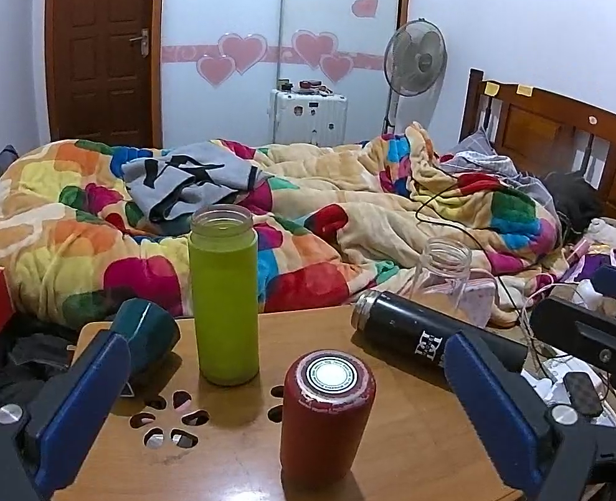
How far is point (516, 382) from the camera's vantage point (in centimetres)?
9.2

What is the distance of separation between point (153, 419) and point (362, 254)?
22.68 inches

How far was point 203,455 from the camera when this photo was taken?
12.01 inches

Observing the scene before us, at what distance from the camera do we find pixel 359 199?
0.985 m

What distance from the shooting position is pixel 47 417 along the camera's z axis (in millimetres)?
70

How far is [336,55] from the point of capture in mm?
2174

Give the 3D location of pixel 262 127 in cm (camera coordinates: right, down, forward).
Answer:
(-27.8, -75.9, 227.5)

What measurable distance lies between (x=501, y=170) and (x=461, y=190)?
0.151 m

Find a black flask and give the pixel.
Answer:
(431,336)

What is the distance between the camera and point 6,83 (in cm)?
164.8

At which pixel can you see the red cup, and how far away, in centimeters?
[327, 425], 22.6 centimeters

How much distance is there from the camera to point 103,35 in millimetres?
2137

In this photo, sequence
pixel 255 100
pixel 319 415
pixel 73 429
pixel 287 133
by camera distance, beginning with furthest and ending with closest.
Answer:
1. pixel 255 100
2. pixel 287 133
3. pixel 319 415
4. pixel 73 429

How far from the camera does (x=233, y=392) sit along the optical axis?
0.378m

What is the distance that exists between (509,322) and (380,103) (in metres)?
1.975

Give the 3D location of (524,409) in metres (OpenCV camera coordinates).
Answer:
(0.056, 0.042, 0.082)

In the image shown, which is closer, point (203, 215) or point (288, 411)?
point (288, 411)

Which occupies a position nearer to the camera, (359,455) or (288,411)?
(288,411)

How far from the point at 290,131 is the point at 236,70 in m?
0.597

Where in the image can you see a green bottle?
[224, 296]
